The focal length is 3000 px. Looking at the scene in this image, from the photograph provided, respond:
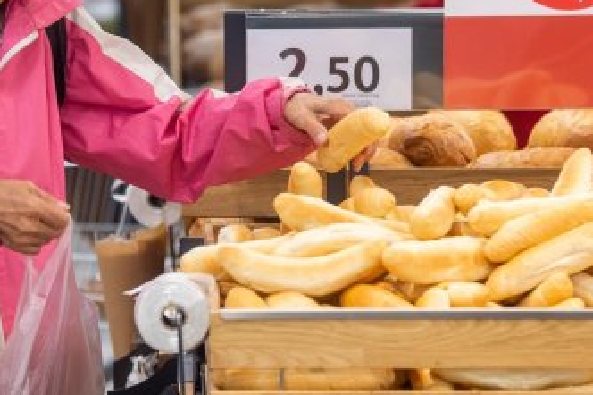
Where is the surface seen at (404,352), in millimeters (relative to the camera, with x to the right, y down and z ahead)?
(134, 192, 3712)

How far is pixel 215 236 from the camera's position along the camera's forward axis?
4630 millimetres

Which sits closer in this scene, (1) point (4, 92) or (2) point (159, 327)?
(2) point (159, 327)

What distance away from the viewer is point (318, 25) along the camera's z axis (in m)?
5.15

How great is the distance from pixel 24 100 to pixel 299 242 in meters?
0.65

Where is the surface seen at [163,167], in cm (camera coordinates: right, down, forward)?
(-22, -5, 484)

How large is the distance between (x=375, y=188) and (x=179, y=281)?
0.81m

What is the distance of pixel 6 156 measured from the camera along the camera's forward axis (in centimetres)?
453

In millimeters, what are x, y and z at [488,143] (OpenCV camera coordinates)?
(353, -99, 5514)

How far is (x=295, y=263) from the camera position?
4.02 meters

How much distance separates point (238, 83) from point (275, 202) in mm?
841

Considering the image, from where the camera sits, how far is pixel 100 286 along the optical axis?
6285 millimetres

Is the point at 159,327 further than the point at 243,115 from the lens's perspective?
No

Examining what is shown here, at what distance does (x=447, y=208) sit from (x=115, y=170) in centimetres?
92

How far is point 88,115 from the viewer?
4.93 meters

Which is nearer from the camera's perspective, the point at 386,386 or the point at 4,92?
the point at 386,386

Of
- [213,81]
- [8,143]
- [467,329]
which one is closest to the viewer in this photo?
[467,329]

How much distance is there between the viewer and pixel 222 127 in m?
4.76

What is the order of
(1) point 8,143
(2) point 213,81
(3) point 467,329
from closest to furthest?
(3) point 467,329 → (1) point 8,143 → (2) point 213,81

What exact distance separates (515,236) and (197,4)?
629 cm

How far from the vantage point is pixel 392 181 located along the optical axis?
496 centimetres

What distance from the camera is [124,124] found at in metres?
4.89

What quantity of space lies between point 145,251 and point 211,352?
185 cm
